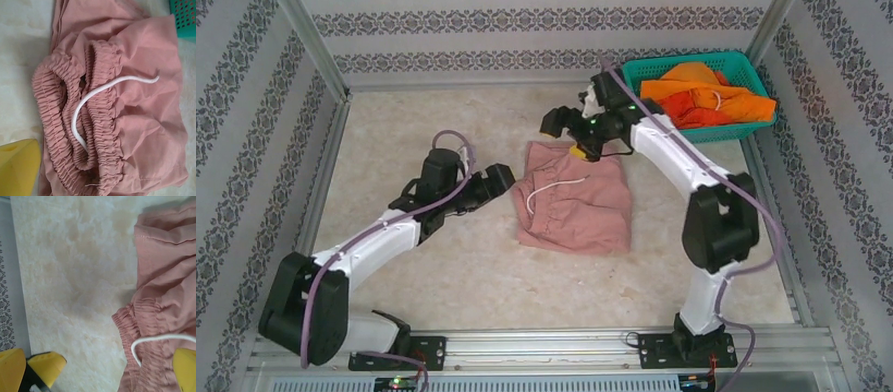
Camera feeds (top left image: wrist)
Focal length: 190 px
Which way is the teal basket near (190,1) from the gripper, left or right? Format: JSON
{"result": "right"}

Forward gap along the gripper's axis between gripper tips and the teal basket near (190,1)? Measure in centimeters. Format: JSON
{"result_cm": 39.7}

